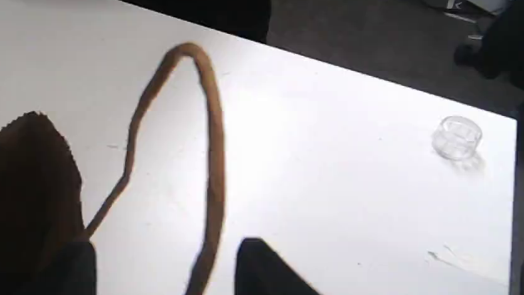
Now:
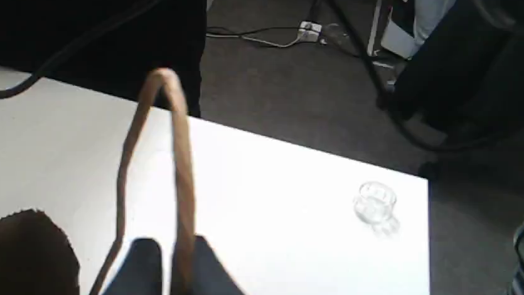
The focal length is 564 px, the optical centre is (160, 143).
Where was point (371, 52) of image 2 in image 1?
[453, 4]
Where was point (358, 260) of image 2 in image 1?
[435, 195]
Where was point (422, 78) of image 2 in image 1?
[509, 31]
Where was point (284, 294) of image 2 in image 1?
[352, 222]
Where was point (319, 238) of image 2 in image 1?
[393, 170]
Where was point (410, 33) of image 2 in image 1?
out of view
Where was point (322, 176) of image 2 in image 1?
[400, 109]
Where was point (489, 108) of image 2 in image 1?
out of view
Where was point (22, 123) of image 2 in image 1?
[88, 41]
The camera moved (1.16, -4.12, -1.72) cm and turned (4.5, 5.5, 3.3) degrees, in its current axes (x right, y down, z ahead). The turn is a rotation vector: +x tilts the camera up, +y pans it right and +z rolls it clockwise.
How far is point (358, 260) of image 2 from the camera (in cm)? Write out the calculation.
Same point in image 1: (435, 195)
Lens distortion: small
Without the rotation = (435, 195) rotated by (-4.5, -5.5, -3.3) degrees = (377, 223)
Shift in y = 223 − 260 = -37 px
Pixels from centre = 223 − 143 = 80 px
Depth = (focal length × move down − pixels from centre × move ahead) ÷ shift = (564 × (-4.12) − 80 × (-1.72)) ÷ (-37) = (-2323.68 − (-137.6)) ÷ (-37) = -2186.08 ÷ (-37) = 59.1 cm
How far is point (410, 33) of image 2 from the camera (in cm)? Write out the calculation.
Same point in image 1: out of view, so can't triangulate
Estimated depth ≈ 241.1 cm
